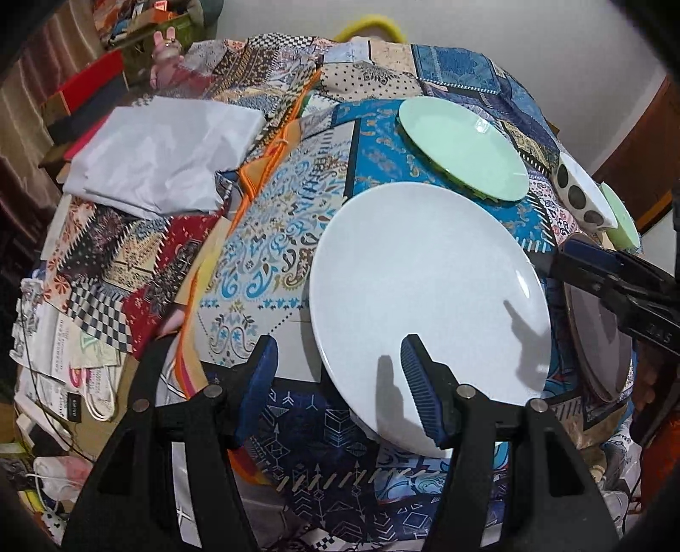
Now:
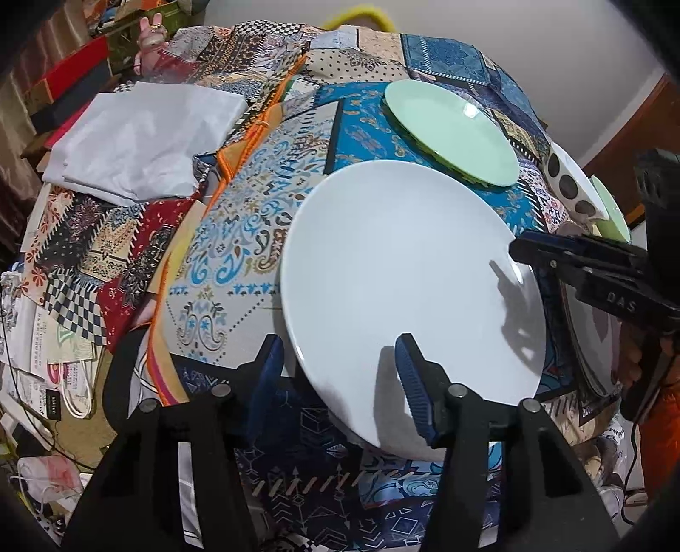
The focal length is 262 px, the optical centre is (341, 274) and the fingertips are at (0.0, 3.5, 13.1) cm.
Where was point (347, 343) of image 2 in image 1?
[367, 352]
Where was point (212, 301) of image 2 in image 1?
[243, 314]
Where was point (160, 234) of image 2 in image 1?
[186, 248]
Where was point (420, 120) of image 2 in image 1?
[434, 139]
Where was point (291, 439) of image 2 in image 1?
[315, 438]
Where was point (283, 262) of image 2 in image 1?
[311, 279]
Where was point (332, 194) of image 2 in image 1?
[354, 216]
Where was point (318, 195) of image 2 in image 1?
[341, 217]
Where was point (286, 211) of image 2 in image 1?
[310, 232]
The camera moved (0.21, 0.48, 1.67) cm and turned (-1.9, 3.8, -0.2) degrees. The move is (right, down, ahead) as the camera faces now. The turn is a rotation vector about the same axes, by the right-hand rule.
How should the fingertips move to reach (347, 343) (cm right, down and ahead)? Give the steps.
Same point in image 1: (367, 352)
Lens distortion: small
With the camera's turn undone = (367, 352) rotated by (1.9, -3.8, 0.2) degrees = (349, 342)
Shift in x = 349 − 347 = 2 px, too small to triangulate
Depth by eye ≈ 11.3 cm
Right of the camera = (x − centre x) × depth / focal length = (347 − 341) × 11.3 / 262 = 0.3 cm
Down from the camera = (y − centre y) × depth / focal length = (343 − 274) × 11.3 / 262 = 3.0 cm
Offset = (right, down, depth) − fingertips = (0.3, 3.0, 11.3) − (0.0, 3.5, 13.1) = (0.3, -0.5, -1.8) cm
Is that point where the fingertips would close? yes
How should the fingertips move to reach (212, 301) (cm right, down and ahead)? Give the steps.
Same point in image 1: (243, 314)
Lens distortion: too large to triangulate
Depth by eye ≈ 14.7 cm
Right of the camera ≈ -7.9 cm
Down from the camera ≈ 1.7 cm
Offset = (right, down, depth) − fingertips = (-7.9, 1.7, 14.7) − (0.0, 3.5, 13.1) = (-7.9, -1.8, 1.6) cm
Is that point where the fingertips would close? no
